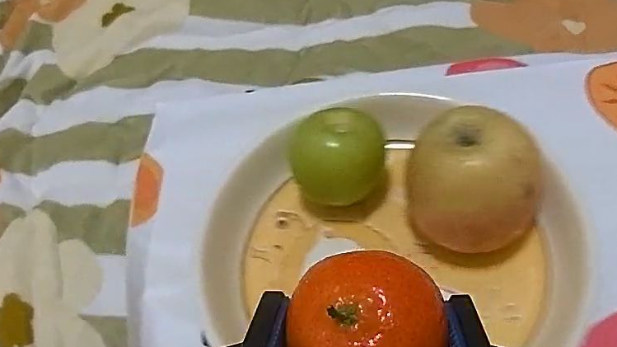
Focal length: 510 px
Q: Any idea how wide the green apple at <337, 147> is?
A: Around 4.9 cm across.
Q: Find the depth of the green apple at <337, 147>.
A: The depth is 25.2 cm.
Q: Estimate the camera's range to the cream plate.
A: Close to 27.1 cm.
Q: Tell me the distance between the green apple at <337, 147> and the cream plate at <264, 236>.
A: Close to 6.6 cm.
